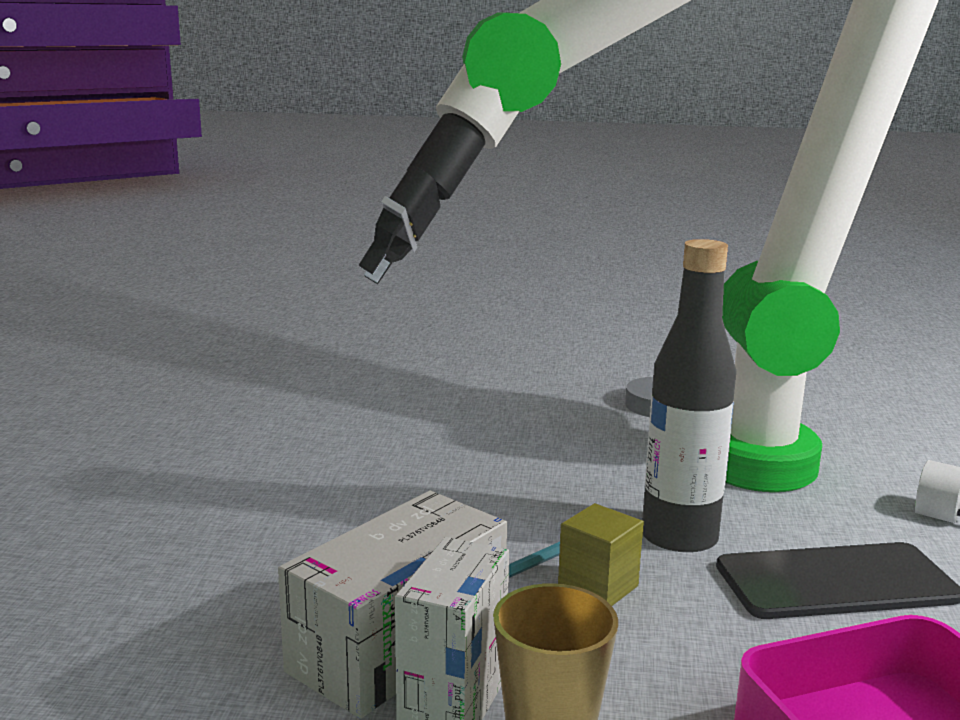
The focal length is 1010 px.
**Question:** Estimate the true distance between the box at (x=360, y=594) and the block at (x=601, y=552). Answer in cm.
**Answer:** It comes to 18.5 cm.

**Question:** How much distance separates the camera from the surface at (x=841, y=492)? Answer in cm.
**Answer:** The camera is 86.7 cm from the surface at (x=841, y=492).

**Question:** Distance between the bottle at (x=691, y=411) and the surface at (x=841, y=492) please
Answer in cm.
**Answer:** Around 22.2 cm, point to point.

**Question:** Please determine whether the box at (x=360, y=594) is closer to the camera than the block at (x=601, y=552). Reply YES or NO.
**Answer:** YES

